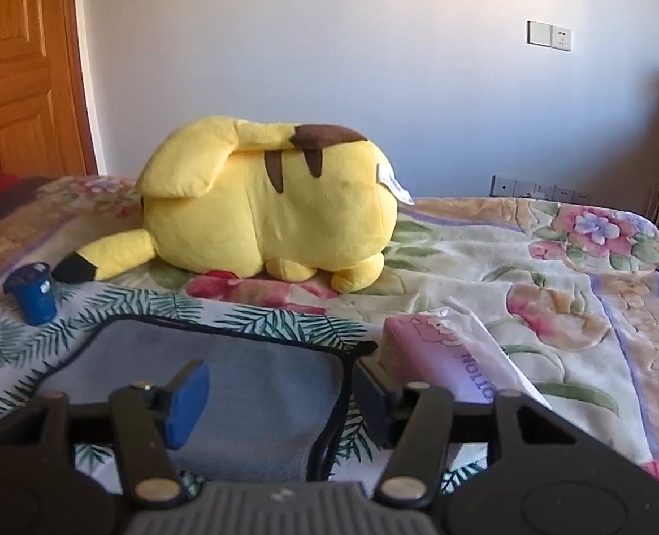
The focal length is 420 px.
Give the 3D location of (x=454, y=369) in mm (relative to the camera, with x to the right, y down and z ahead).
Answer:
(104, 82, 326)

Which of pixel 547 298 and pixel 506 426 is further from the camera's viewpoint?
pixel 547 298

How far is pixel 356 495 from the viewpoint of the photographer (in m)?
0.055

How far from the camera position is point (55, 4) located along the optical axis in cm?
119.4

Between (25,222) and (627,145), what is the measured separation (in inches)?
72.36

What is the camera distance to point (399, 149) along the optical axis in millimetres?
1457

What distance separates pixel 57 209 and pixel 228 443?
68.7 centimetres

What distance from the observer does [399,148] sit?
1.457 metres

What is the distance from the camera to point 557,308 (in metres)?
0.519

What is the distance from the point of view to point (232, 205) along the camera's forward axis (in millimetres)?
543

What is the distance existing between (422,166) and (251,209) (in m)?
1.062

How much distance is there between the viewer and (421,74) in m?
1.305

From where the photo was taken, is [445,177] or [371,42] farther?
[445,177]

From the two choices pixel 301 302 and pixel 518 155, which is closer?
pixel 301 302

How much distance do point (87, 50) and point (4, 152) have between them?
632 millimetres

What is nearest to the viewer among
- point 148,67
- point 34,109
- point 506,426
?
point 506,426

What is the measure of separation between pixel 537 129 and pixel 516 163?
0.153 metres

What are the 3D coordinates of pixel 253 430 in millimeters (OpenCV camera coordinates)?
(-60, 133, 320)

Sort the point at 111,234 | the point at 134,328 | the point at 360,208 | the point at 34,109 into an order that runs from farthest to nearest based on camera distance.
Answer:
the point at 34,109 > the point at 111,234 > the point at 360,208 > the point at 134,328

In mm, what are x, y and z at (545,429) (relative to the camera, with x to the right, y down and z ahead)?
(48, 34, 77)

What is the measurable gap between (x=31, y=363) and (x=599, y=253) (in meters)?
0.867

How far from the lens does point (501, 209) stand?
74.4cm

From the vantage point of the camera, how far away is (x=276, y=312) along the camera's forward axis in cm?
48.1
